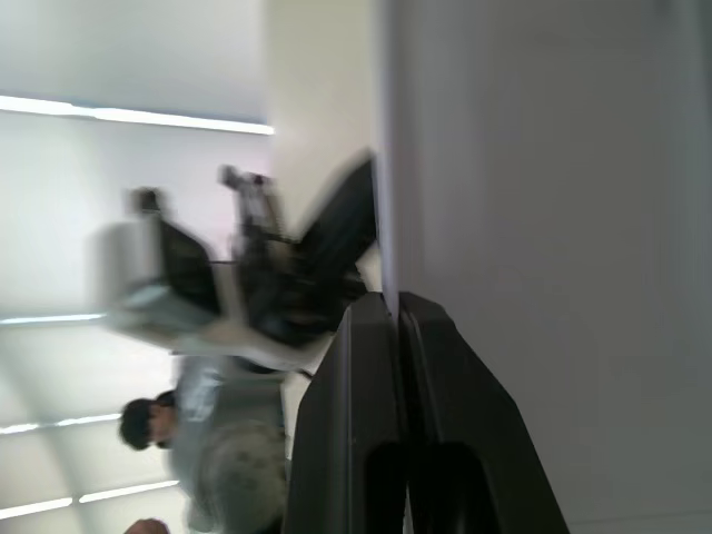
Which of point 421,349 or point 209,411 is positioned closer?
point 421,349

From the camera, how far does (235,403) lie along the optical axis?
25.7 centimetres

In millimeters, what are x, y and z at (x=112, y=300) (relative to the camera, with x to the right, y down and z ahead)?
(-83, 12, 153)

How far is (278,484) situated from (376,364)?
0.770 ft

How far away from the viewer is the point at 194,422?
251 mm

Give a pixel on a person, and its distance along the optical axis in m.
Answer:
[213,446], 0.253 m

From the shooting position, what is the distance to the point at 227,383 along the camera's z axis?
24.9cm

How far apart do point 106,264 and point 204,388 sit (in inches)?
4.61

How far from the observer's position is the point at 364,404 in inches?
2.48

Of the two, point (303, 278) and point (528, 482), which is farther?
point (303, 278)

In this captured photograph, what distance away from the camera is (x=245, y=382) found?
10.07 inches

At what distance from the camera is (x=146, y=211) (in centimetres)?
16.2

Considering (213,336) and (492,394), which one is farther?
(213,336)

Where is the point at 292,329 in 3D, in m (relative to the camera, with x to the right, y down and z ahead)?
(-0.025, 0.027, 0.190)

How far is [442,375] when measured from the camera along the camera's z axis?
0.066 meters

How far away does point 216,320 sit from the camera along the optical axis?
0.595ft

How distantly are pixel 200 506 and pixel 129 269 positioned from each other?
0.578 feet

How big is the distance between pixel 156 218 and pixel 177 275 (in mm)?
22
